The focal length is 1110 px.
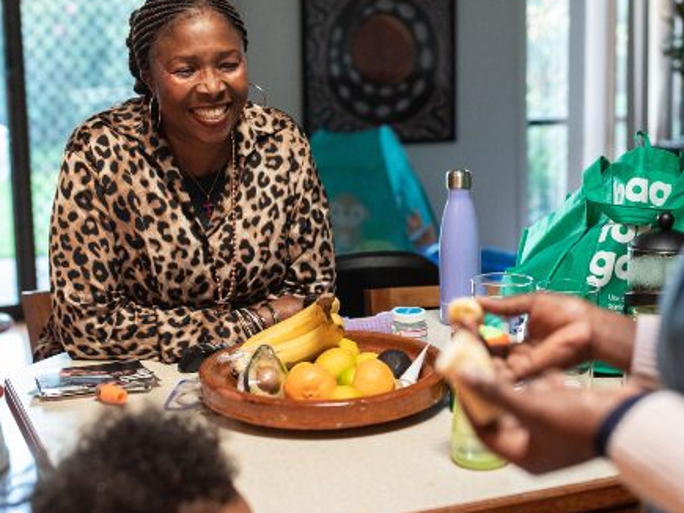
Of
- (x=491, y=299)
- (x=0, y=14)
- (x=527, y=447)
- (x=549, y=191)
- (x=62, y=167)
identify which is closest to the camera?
(x=527, y=447)

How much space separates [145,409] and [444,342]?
964 mm

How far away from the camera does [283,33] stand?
19.7 feet

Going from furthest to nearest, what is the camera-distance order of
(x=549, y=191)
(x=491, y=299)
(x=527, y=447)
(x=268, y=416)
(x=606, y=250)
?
1. (x=549, y=191)
2. (x=606, y=250)
3. (x=268, y=416)
4. (x=491, y=299)
5. (x=527, y=447)

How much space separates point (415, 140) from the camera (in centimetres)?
633

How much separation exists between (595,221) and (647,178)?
0.14 metres

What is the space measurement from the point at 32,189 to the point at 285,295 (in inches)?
157

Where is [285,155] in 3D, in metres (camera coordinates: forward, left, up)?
(2.52, 0.13, 0.23)

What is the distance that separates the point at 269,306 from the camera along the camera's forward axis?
7.74 feet

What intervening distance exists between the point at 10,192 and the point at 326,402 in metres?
4.86

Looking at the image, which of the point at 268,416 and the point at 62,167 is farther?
the point at 62,167

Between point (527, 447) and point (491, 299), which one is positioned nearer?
point (527, 447)

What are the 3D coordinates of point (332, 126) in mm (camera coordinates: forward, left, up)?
(6134, 51, 715)

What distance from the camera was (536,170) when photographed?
23.2ft

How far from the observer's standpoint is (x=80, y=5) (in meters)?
6.04

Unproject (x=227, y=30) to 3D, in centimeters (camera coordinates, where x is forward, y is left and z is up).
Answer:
(242, 25, 49)

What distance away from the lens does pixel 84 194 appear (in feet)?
7.63

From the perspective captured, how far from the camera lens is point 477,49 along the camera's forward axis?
6.42 m

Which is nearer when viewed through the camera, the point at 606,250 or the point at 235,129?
the point at 606,250

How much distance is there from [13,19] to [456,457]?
197 inches

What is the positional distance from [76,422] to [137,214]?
2.32 feet

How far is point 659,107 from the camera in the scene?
6.83 metres

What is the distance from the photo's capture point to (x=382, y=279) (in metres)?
3.40
